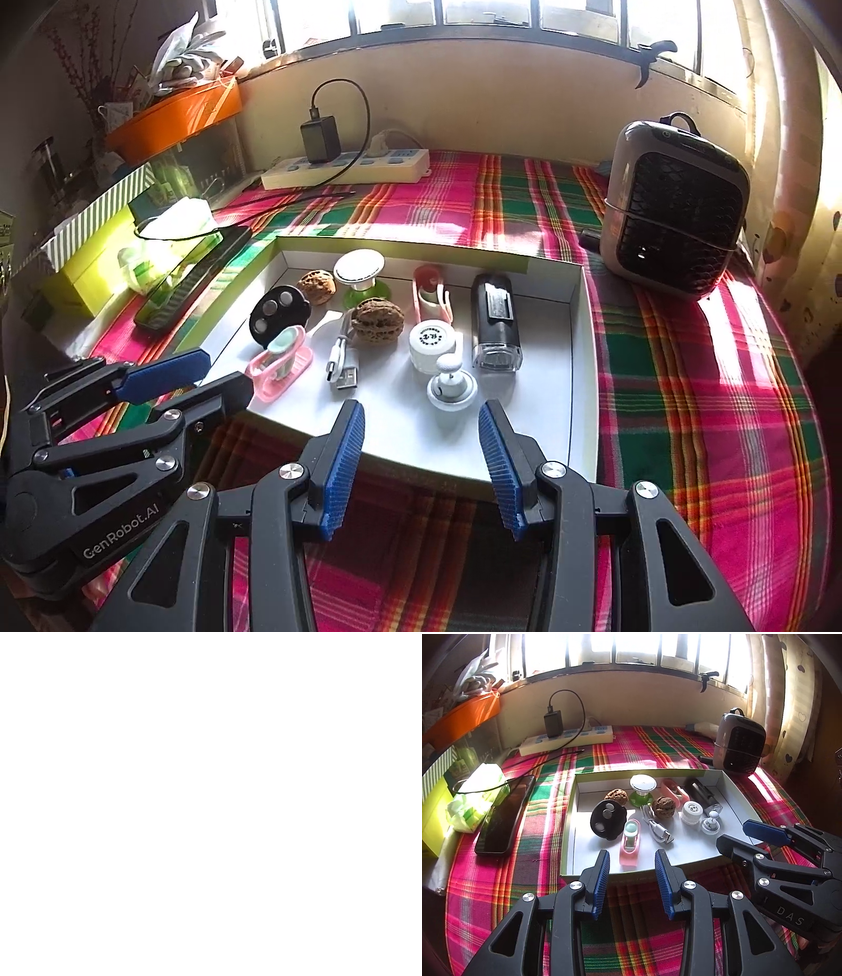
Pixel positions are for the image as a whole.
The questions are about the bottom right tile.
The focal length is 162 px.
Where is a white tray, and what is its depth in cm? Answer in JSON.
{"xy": [687, 852], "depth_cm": 17.5}
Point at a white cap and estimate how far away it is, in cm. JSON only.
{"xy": [691, 812], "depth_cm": 19.3}
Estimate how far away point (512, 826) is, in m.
0.177
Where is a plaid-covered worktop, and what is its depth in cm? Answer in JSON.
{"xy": [527, 870], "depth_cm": 14.8}
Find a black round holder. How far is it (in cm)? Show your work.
Pixel: (608, 819)
Edges: (602, 837), (614, 799)
Size in pixels = √((614 − 602)² + (837 − 799)²) = 40 px
Real size ≈ 4.6 cm
Distance = focal length × real size / size in pixels = 162 × 4.6 / 40 = 18.6 cm
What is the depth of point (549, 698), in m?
0.347
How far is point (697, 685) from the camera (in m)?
0.390
